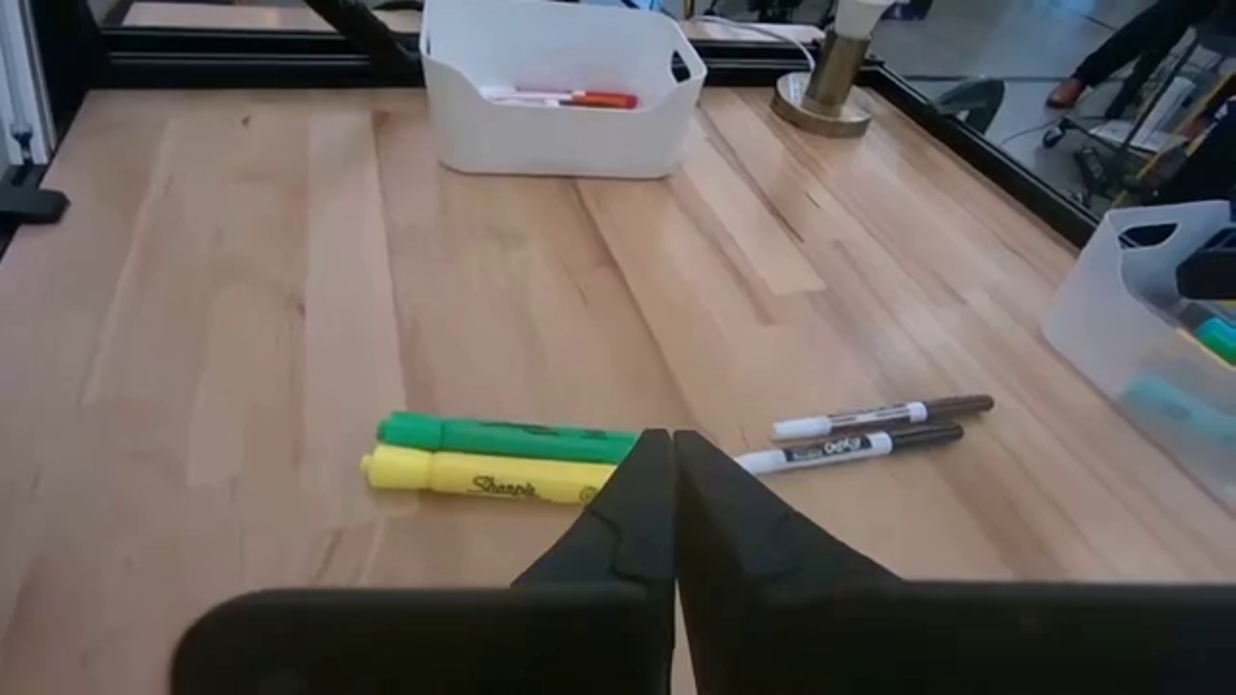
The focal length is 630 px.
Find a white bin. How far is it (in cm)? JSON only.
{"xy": [533, 45], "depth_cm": 52.0}
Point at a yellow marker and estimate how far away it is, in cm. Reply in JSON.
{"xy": [400, 470], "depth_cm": 26.2}
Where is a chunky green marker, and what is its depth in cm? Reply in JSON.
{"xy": [414, 431], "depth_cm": 27.2}
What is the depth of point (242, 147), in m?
0.44
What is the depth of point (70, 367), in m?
0.29
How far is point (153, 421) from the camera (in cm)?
27.7
